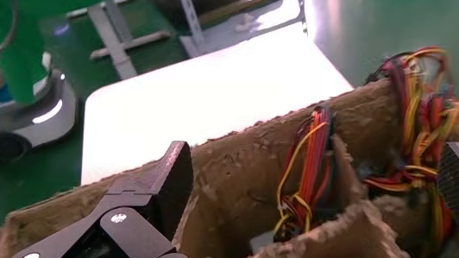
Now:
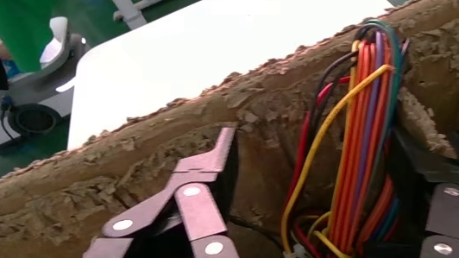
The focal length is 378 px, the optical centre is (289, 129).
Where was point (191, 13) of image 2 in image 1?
[181, 71]
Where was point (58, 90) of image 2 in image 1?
[34, 121]
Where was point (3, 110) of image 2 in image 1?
out of view
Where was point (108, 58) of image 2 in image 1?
[113, 98]
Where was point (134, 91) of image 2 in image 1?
[138, 127]
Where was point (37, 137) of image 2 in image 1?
[4, 165]
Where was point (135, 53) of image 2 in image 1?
[137, 97]
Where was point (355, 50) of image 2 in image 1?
[313, 115]
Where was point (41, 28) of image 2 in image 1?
[38, 65]
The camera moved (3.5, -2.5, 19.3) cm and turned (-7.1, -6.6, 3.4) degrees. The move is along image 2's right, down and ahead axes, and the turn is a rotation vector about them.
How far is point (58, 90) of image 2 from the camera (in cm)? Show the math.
Same point in image 1: (34, 121)
Lens distortion: small
With the camera's turn undone = (34, 121) rotated by (7.1, 6.6, -3.4) degrees = (90, 89)
Disparity in x = 90 - 58 = 32 px
Pixels from centre = 90 - 289 = -199 px
Depth = (focal length × move right - pixels from centre × move ahead) / disparity = (378 × 3.5 - (-199) × 19.3) / 32 = (1323 - (-3840.7)) / 32 = 5163.7 / 32 = 161.4 cm
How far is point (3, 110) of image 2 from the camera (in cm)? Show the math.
Same point in image 1: out of view, so can't triangulate
Depth ≈ 154.4 cm
